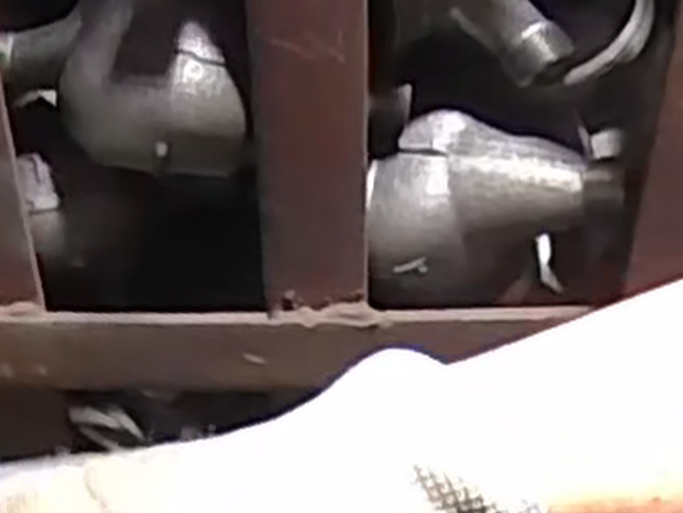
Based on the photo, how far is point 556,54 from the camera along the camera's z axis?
46.8 cm

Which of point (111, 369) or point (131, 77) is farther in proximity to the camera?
point (111, 369)

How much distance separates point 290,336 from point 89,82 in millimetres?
133

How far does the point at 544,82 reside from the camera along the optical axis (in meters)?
0.480

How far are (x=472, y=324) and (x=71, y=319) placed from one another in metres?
0.159

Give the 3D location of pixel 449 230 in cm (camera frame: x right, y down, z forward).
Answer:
(4.0, -1.0, 47.3)

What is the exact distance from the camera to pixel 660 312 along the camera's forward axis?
34.1 centimetres

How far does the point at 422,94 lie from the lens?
481mm

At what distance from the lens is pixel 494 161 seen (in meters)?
0.472

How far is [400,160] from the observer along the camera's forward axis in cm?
48.0

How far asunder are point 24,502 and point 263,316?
0.265 m

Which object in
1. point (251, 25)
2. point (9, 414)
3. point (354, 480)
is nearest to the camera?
point (354, 480)

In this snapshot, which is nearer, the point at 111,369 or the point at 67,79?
the point at 67,79

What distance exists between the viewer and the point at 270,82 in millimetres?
432

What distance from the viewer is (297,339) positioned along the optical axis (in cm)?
49.8

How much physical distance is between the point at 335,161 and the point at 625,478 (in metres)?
0.198

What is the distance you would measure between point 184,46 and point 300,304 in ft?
0.396

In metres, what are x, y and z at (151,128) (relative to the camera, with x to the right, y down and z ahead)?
(-0.066, -0.045, 0.430)

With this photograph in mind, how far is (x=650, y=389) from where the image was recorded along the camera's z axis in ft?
1.037

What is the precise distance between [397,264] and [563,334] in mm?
158

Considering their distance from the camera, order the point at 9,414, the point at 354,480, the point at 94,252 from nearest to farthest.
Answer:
the point at 354,480
the point at 94,252
the point at 9,414

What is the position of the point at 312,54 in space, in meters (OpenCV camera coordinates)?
(-0.010, -0.068, 0.421)

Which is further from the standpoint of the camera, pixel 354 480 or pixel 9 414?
pixel 9 414
